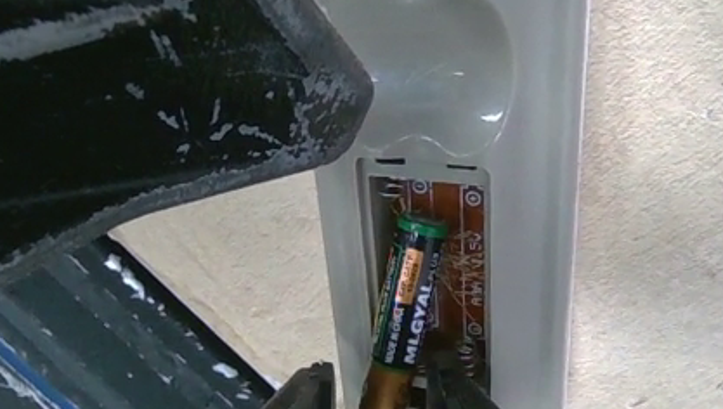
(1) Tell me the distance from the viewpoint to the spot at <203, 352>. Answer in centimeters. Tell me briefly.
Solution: In camera coordinates, the spot at <203, 352> has a depth of 20.2 cm.
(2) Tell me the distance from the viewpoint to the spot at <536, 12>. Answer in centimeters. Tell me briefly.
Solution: In camera coordinates, the spot at <536, 12> has a depth of 11.3 cm.
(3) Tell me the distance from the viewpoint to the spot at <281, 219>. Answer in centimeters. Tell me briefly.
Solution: In camera coordinates, the spot at <281, 219> has a depth of 17.4 cm.
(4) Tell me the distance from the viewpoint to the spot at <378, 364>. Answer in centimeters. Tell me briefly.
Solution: In camera coordinates, the spot at <378, 364> has a depth of 14.2 cm.
